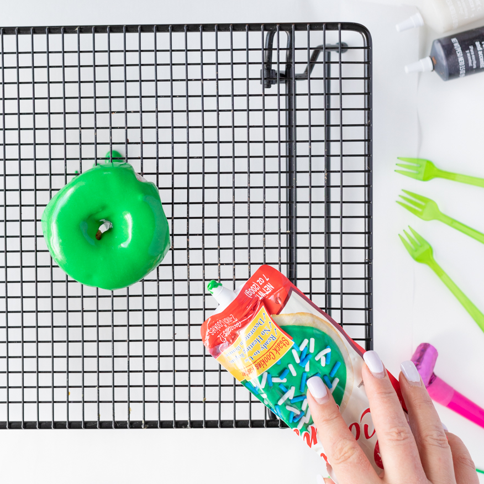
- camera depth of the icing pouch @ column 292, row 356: 386 mm
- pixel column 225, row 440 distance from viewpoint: 507 mm
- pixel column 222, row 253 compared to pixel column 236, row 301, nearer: pixel column 236, row 301
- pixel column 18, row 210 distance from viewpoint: 493 mm
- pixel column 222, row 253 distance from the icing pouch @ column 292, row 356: 112 mm
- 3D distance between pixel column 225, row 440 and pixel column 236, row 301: 163 mm
